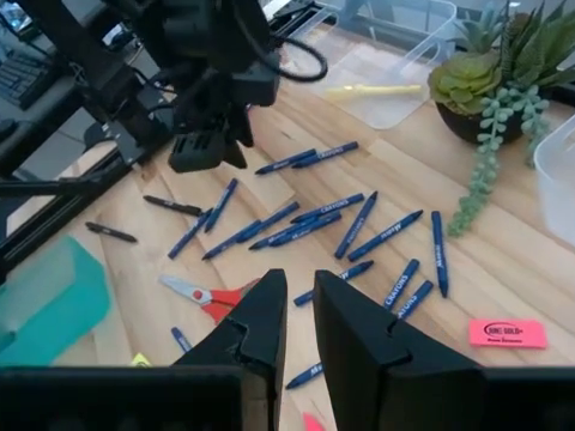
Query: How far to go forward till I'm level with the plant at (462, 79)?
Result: 28.9 centimeters
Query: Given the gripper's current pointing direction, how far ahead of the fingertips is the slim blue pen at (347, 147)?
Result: 38.4 centimeters
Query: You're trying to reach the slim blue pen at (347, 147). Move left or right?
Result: right
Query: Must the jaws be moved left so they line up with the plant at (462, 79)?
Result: no
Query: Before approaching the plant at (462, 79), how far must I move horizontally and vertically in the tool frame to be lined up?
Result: 17.4 centimeters to the right, 5.1 centimeters up
